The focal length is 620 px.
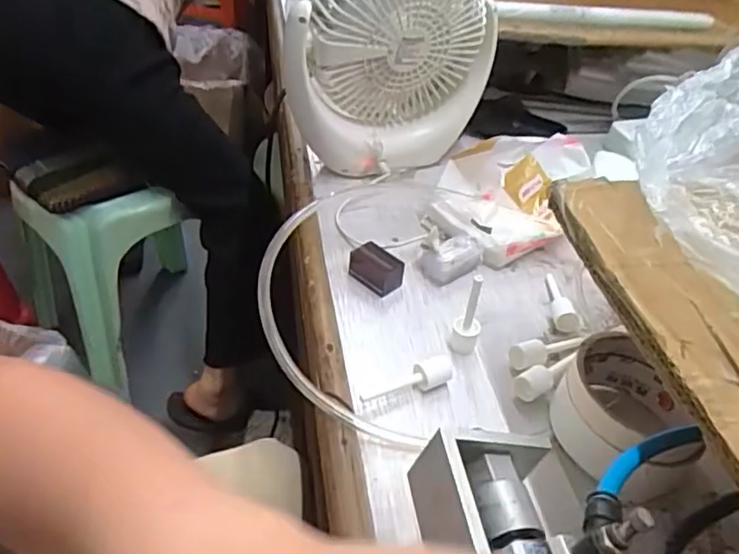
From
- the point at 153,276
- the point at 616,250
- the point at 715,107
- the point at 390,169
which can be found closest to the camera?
the point at 616,250

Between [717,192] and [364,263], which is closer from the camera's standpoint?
[717,192]

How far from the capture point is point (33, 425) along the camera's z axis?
25.7cm

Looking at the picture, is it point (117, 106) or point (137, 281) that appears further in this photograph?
point (137, 281)

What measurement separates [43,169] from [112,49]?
23.3cm

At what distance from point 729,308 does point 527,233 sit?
0.243 m

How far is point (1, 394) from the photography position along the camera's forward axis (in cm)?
27.0

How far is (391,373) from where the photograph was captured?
41.4 centimetres

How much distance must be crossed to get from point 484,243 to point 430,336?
10.3cm

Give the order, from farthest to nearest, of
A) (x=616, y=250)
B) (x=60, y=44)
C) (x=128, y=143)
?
1. (x=128, y=143)
2. (x=60, y=44)
3. (x=616, y=250)

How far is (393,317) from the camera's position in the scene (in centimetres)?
47.0

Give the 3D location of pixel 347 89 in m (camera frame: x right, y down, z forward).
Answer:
(-0.019, -0.174, 0.568)

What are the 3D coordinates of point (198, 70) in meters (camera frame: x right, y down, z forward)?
(-0.520, -0.637, 1.905)

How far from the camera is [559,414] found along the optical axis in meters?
0.406

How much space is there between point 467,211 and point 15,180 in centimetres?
84.4

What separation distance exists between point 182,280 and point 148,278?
0.086 m

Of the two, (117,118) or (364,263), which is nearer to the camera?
(364,263)

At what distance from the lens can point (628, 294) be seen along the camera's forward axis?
28.9 centimetres

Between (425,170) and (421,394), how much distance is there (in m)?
0.294

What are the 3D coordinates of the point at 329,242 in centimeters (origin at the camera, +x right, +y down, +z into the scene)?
(-3.2, -3.0, 51.8)

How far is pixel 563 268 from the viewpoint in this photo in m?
0.526

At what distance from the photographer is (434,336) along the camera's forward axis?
1.487 ft

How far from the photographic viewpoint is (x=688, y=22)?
0.658 meters
